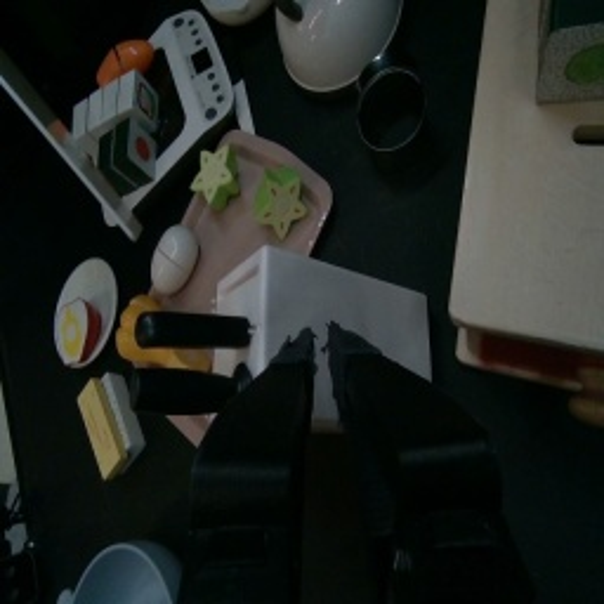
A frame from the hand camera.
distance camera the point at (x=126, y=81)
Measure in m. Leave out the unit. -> 0.38
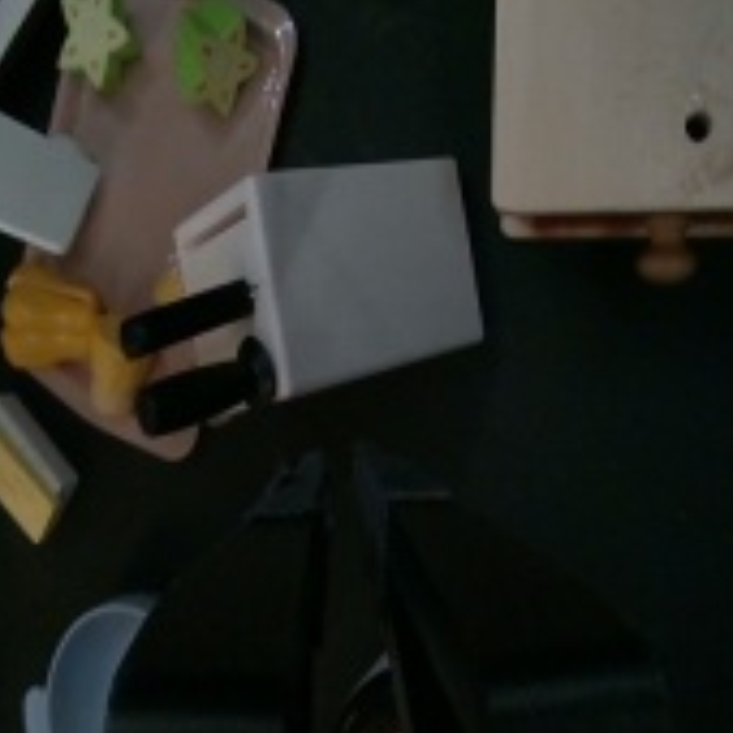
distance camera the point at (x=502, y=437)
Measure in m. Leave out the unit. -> 0.39
